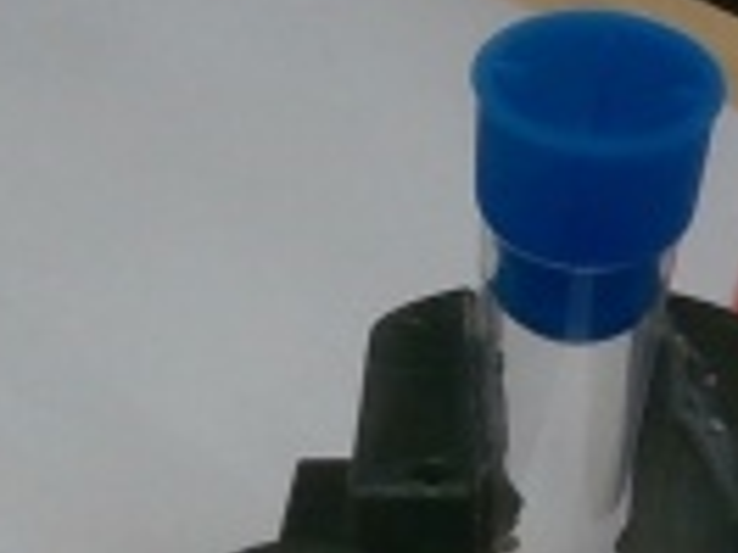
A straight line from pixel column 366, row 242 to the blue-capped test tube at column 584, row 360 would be twenty-eight centimetres long.
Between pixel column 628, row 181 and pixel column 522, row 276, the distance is one centimetre.
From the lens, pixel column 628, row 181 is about six centimetres away.
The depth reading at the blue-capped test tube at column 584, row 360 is eight centimetres.
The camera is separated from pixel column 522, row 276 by seven centimetres.
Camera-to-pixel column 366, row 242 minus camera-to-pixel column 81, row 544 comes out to nine centimetres.
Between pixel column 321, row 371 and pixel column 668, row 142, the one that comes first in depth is pixel column 668, row 142.
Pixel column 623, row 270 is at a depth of seven centimetres.
